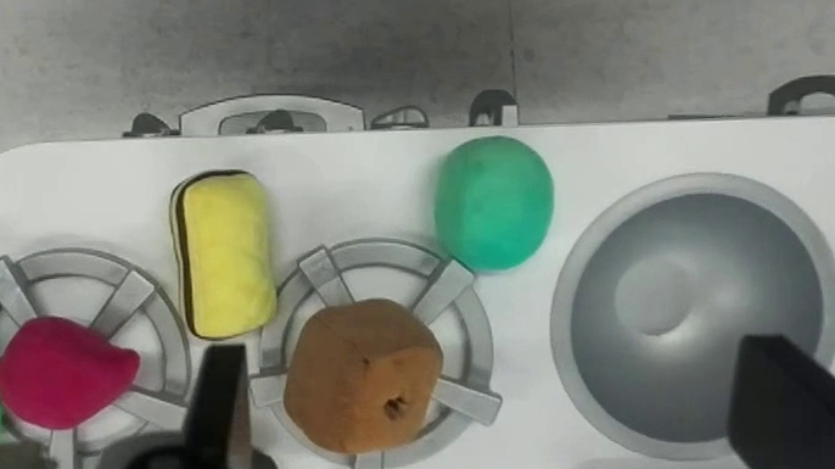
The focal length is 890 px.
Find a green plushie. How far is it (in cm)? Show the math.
Position in the image: (493, 202)
Opposite edges: (493, 137), (493, 272)
Apparent size = 272 - 137 = 135 px
True size ≈ 7.5 cm
Depth = focal length * true size / apparent size = 890 * 7.5 / 135 = 49.4 cm
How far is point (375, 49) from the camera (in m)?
0.942
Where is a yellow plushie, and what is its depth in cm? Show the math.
Position in the image: (229, 255)
Opposite edges: (179, 261), (270, 249)
Apparent size = sqrt((270 - 179)^2 + (261 - 249)^2) = 92 px
True size ≈ 4.9 cm
Depth = focal length * true size / apparent size = 890 * 4.9 / 92 = 47.4 cm
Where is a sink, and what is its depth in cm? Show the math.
Position in the image: (712, 330)
Opposite edges: (580, 412), (799, 209)
Apparent size = sqrt((799 - 580)^2 + (412 - 209)^2) = 299 px
True size ≈ 17.0 cm
Depth = focal length * true size / apparent size = 890 * 17.0 / 299 = 50.6 cm
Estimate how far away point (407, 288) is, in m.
0.513
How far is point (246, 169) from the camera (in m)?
0.513
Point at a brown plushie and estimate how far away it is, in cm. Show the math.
Position in the image: (360, 377)
Opposite edges: (339, 453), (387, 299)
Apparent size = sqrt((387 - 339)^2 + (453 - 299)^2) = 161 px
True size ≈ 8.7 cm
Depth = focal length * true size / apparent size = 890 * 8.7 / 161 = 48.1 cm
